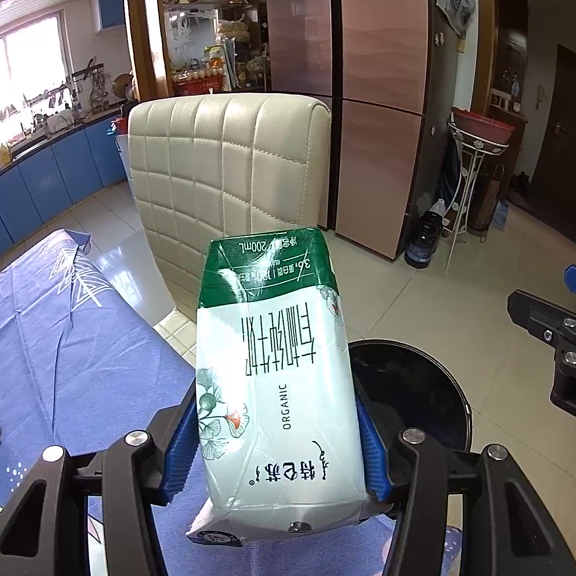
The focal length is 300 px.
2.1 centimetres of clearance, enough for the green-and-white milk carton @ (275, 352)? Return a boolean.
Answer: False
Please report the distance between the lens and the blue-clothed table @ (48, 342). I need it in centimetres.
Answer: 29.5 centimetres.
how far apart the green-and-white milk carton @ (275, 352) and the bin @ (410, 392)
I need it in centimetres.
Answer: 35.8 centimetres.
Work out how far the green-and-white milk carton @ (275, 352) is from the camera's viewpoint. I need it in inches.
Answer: 3.9 inches.
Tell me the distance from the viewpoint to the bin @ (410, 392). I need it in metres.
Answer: 0.381 metres.
